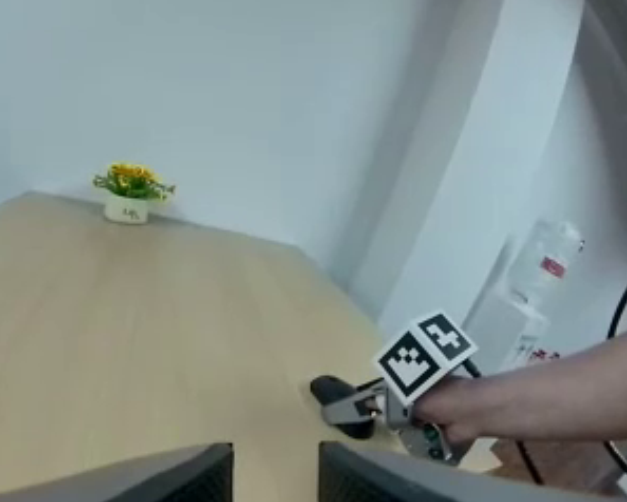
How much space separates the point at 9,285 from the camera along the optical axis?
1.248ft

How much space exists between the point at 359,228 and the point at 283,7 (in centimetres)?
88.7

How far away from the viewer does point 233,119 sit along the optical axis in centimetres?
102.3

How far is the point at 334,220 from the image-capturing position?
1.306 meters

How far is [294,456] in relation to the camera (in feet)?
1.030

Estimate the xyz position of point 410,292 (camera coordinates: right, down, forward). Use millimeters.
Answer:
(401, 164, 1285)

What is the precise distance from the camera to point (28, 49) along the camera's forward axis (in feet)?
2.223

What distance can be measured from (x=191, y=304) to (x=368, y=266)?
961 mm

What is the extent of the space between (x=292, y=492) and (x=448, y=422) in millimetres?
184

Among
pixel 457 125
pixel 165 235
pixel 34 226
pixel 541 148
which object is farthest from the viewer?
pixel 541 148

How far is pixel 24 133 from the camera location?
29.51 inches

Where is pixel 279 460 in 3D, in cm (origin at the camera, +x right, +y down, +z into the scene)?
(-3.4, 23.0, 30.2)

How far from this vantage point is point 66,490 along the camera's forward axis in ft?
0.175

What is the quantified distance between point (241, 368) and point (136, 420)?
180 millimetres

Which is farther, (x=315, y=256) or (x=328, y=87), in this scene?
(x=315, y=256)

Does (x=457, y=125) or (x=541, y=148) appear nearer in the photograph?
(x=457, y=125)

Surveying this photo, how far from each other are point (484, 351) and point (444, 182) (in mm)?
922

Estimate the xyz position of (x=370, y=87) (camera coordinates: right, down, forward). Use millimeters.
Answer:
(224, -633, 1187)

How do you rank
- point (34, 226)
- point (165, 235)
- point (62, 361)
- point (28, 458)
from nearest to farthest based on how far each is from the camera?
point (28, 458), point (62, 361), point (34, 226), point (165, 235)

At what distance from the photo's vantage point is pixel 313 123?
1143mm

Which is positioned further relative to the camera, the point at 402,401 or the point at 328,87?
the point at 328,87

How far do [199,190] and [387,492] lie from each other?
1097 millimetres

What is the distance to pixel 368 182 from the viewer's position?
1315mm
